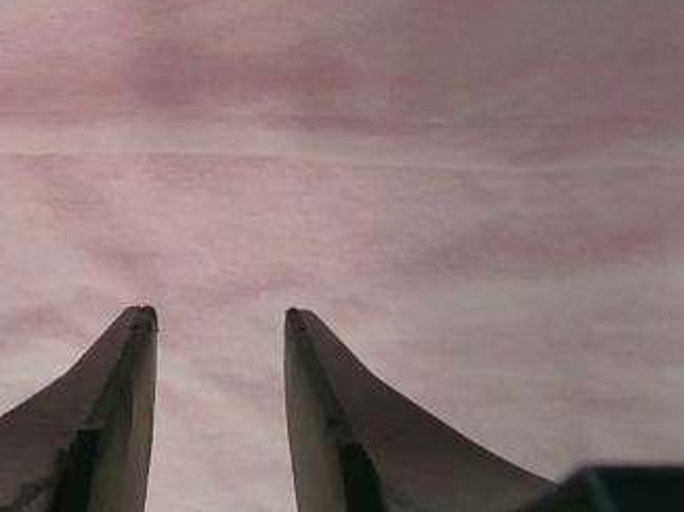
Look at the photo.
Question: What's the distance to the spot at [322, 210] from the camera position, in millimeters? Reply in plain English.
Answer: The estimated depth of the spot at [322, 210] from the camera is 196 mm.

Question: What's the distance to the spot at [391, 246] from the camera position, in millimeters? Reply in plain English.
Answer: The estimated depth of the spot at [391, 246] from the camera is 200 mm.

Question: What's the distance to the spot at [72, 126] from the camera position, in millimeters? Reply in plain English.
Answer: The estimated depth of the spot at [72, 126] from the camera is 187 mm.

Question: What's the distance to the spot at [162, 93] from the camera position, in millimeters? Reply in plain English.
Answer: The estimated depth of the spot at [162, 93] from the camera is 180 mm.

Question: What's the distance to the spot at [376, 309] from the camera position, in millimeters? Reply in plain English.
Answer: The estimated depth of the spot at [376, 309] from the camera is 212 mm.

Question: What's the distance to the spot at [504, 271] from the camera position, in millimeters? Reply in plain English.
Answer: The estimated depth of the spot at [504, 271] from the camera is 202 mm.

